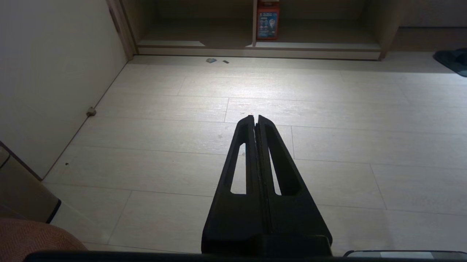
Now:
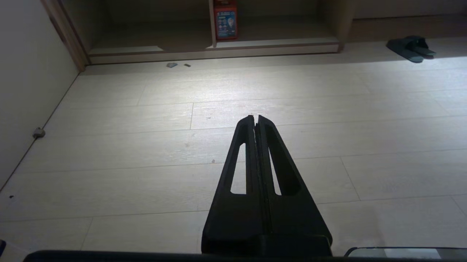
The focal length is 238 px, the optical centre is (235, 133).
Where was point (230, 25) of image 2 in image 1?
[271, 26]
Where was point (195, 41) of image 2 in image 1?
[235, 39]
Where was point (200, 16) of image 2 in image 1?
[243, 15]
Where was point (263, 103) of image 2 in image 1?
[296, 104]
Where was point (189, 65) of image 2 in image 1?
[228, 62]
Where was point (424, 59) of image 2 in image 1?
out of view
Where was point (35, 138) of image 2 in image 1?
[88, 116]
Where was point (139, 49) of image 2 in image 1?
[183, 43]
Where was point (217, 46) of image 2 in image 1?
[256, 45]
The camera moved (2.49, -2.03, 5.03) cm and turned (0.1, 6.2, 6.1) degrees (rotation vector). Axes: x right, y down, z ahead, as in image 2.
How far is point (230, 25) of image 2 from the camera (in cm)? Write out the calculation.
Match in image 1: (271, 26)
Lens distortion: small
Corrected for the turn = (271, 26) rotated by (-0.1, -6.2, -6.1) degrees = (234, 26)
Parallax in x = 234 − 230 = 4 px, too small to triangulate
Estimated depth ≈ 147.1 cm
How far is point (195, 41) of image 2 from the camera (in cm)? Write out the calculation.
Match in image 1: (235, 39)
Lens distortion: small
Corrected for the turn = (235, 39) rotated by (-0.1, -6.2, -6.1) degrees = (199, 41)
Parallax in x = 199 − 195 = 4 px, too small to triangulate
Estimated depth ≈ 152.6 cm
